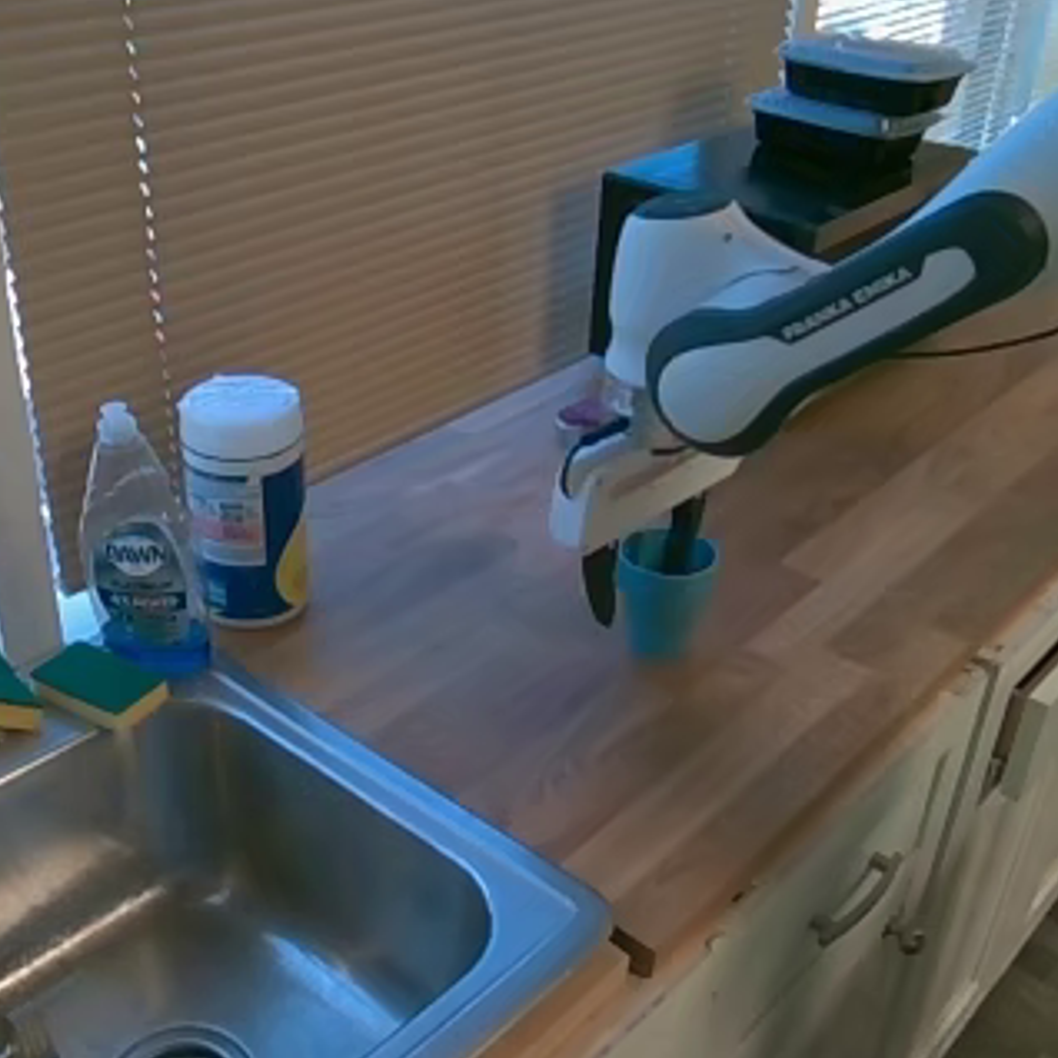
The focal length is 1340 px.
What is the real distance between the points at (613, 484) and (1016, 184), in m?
0.359
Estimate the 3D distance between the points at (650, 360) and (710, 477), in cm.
23.6
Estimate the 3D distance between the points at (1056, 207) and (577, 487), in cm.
37.3
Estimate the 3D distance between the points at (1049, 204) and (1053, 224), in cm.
1.1
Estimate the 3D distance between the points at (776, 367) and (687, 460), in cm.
23.9
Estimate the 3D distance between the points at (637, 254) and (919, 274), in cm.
22.3
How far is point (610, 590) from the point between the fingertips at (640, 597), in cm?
6.6
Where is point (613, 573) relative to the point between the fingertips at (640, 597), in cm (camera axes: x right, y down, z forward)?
-3.5, -2.1, -6.2
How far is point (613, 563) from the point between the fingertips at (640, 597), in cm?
8.3
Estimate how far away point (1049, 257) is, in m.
0.728
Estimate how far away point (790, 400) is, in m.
0.824
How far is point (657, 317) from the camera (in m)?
0.943
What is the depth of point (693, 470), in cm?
106.4
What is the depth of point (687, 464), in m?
1.054
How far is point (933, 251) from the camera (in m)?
0.743
